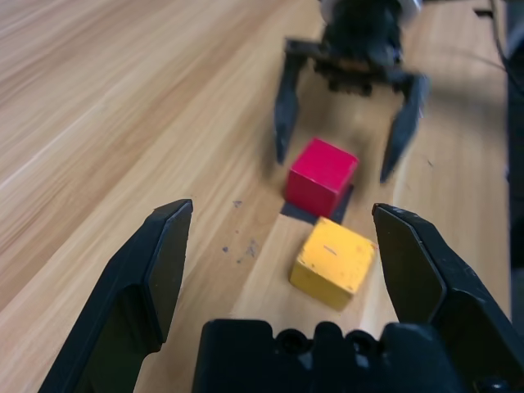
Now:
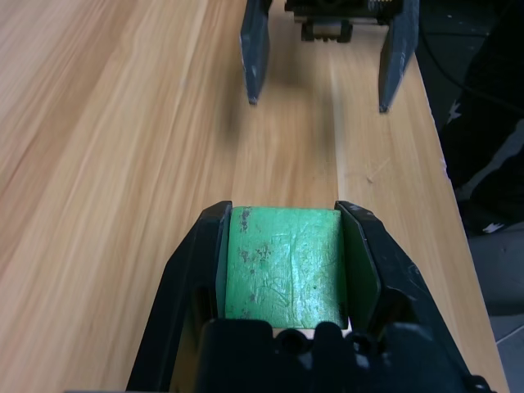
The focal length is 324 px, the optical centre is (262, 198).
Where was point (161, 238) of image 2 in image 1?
[254, 158]
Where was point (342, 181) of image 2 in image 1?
[405, 157]
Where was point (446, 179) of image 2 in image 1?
[505, 183]
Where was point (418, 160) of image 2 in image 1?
[480, 159]
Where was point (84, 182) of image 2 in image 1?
[210, 113]
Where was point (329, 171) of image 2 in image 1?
hidden
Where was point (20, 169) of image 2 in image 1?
[170, 95]
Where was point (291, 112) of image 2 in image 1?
[376, 102]
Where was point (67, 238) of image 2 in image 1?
[190, 142]
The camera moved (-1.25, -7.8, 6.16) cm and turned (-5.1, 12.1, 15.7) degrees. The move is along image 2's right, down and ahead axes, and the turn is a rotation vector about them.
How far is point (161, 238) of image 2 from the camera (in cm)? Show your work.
Match in image 1: (254, 158)
Lens distortion: small
Without the rotation = (254, 158) rotated by (5.1, -12.1, -15.7) degrees = (169, 140)
Disparity in y = 140 - 238 = -98 px
Pixels from centre = 140 - 198 = -58 px
Depth = (focal length · move down - pixels from centre · move ahead) / disparity = (324 · (-7.8) - (-58) · 6.16) / (-98) = (-2527.2 - (-357.28)) / (-98) = -2169.92 / (-98) = 22.1 cm
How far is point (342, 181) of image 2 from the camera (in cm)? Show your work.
Match in image 1: (405, 157)
Lens distortion: small
Without the rotation = (405, 157) rotated by (5.1, -12.1, -15.7) degrees = (313, 104)
Disparity in y = 104 - 181 = -77 px
Pixels from centre = 104 - 198 = -94 px
Depth = (focal length · move down - pixels from centre · move ahead) / disparity = (324 · (-7.8) - (-94) · 6.16) / (-77) = (-2527.2 - (-579.04)) / (-77) = -1948.16 / (-77) = 25.3 cm
